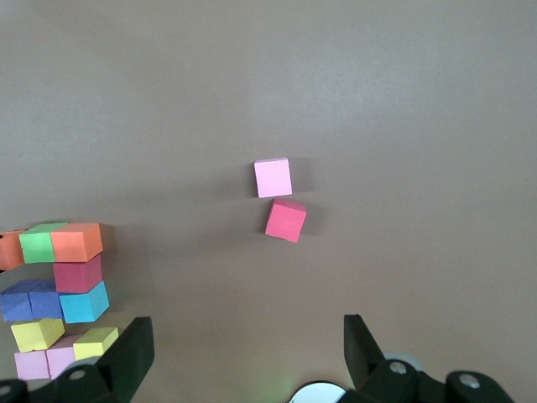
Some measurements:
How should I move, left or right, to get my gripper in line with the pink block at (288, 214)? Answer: right
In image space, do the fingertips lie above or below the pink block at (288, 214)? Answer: Below.
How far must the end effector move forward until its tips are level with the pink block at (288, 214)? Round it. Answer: Roughly 42 centimeters.
